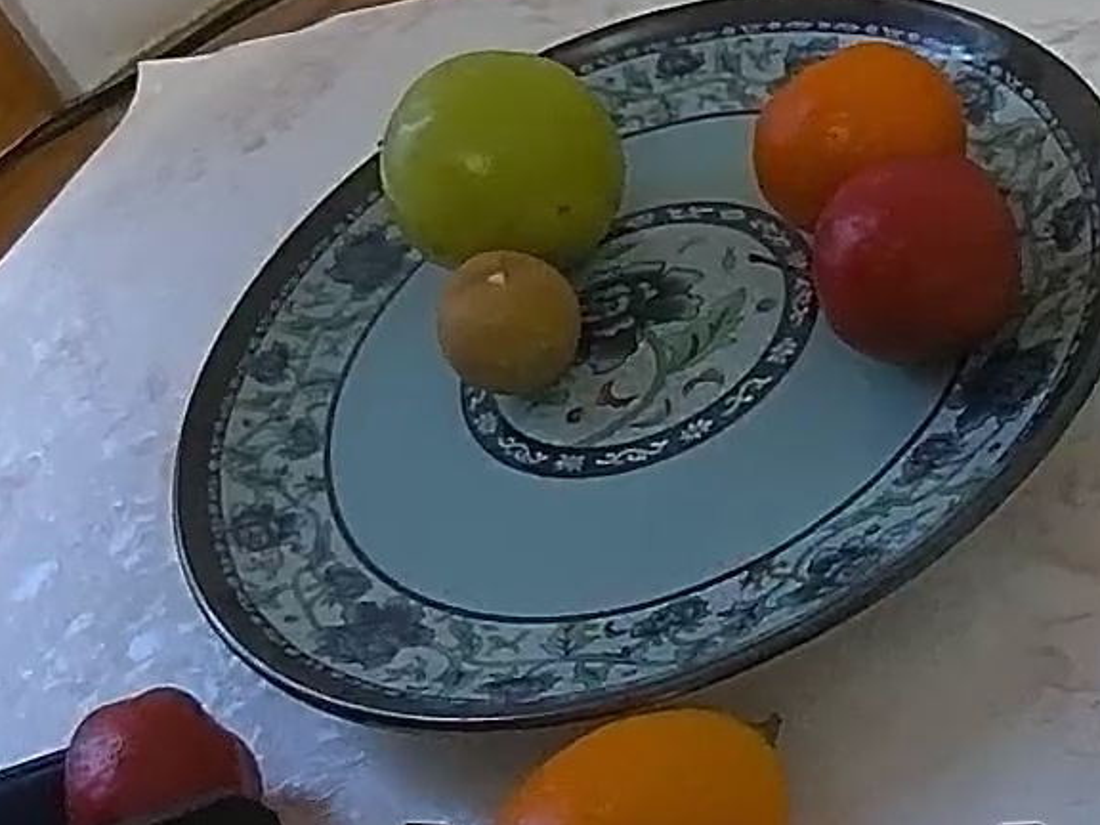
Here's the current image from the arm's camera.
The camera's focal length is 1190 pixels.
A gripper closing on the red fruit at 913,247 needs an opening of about 29 millimetres.
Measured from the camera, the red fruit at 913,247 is 157 millimetres away.
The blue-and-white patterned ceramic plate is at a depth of 190 millimetres.
